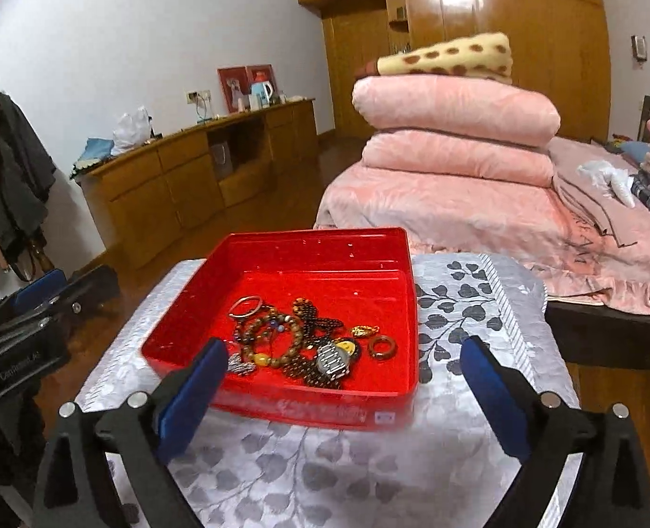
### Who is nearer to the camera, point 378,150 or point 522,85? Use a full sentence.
Looking at point 378,150 and point 522,85, the camera sits closer to point 378,150.

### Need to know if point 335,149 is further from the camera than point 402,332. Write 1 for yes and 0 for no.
1

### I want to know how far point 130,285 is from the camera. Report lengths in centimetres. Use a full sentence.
Measured from the camera, point 130,285 is 138.9 cm away.

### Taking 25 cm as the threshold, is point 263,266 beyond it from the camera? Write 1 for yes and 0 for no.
1

